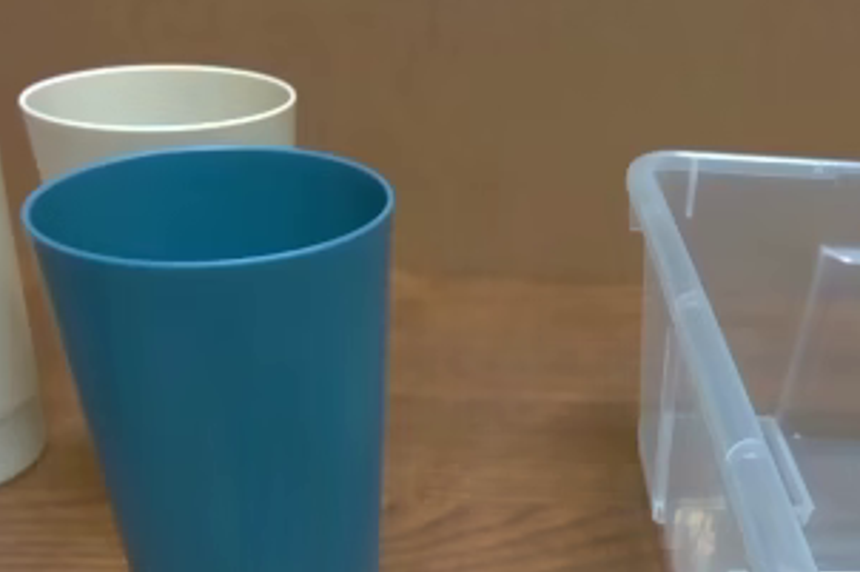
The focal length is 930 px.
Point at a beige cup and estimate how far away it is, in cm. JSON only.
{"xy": [135, 103], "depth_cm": 33.8}
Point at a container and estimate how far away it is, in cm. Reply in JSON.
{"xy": [850, 499], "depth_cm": 42.3}
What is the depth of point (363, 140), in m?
0.576
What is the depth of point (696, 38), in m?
0.552
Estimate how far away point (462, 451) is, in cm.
43.8
